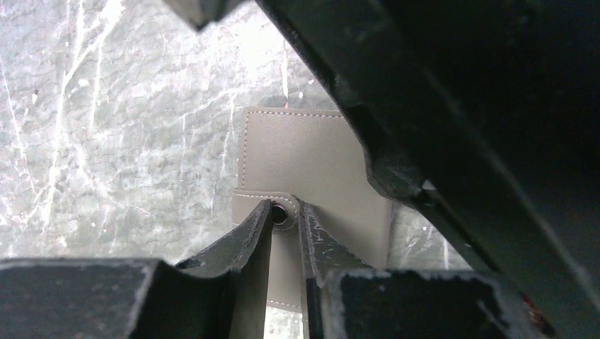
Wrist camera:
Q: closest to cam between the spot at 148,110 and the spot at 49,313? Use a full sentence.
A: Of the spot at 148,110 and the spot at 49,313, nearest the camera position is the spot at 49,313.
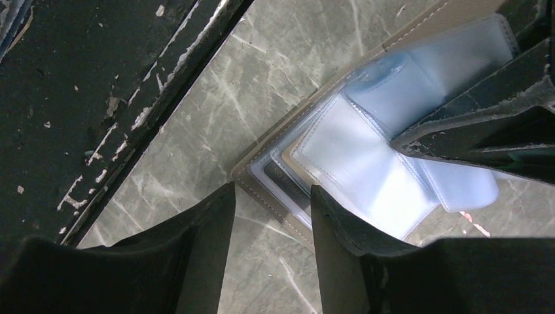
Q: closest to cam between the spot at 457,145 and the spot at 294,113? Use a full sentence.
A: Of the spot at 457,145 and the spot at 294,113, nearest the camera position is the spot at 457,145.
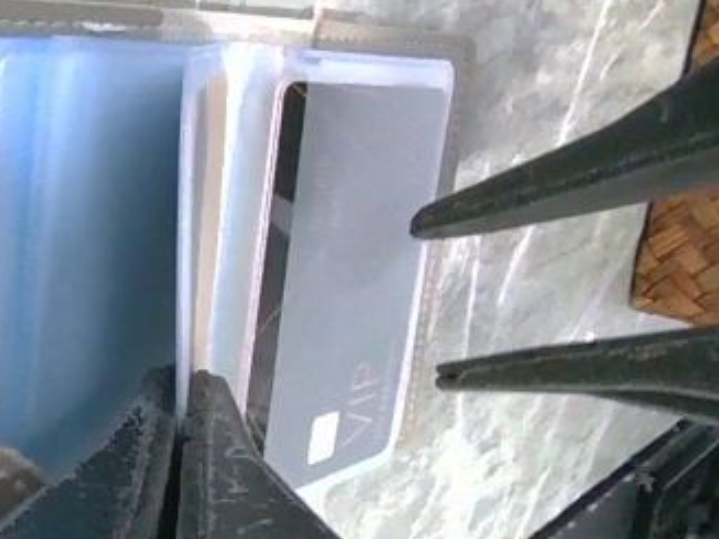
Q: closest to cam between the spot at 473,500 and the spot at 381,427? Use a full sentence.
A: Of the spot at 473,500 and the spot at 381,427, nearest the camera position is the spot at 381,427.
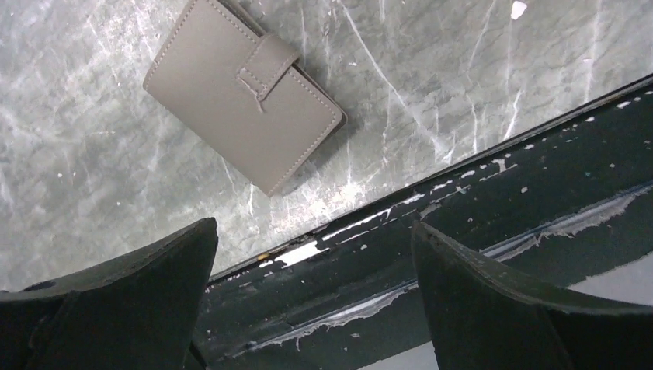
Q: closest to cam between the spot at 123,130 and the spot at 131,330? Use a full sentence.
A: Of the spot at 123,130 and the spot at 131,330, nearest the camera position is the spot at 131,330.
